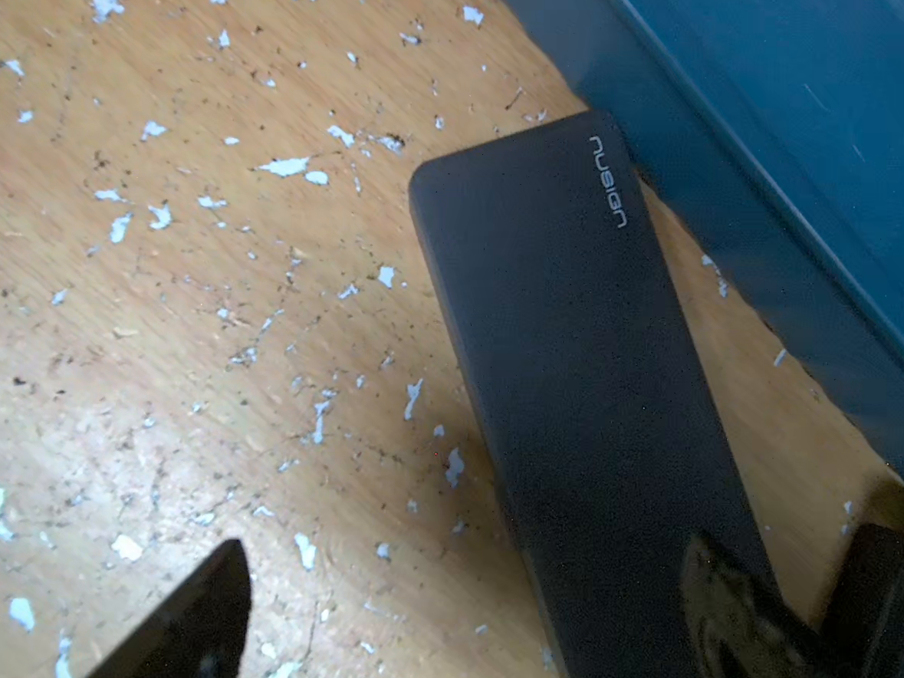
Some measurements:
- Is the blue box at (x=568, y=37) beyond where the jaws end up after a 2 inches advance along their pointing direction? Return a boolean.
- true
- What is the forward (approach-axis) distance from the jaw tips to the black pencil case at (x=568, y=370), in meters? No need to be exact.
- Close to 0.06 meters.
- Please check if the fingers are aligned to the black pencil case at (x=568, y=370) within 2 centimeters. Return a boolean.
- false
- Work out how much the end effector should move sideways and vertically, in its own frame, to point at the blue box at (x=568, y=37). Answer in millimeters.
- Shift 31 millimeters to the right and 76 millimeters up.
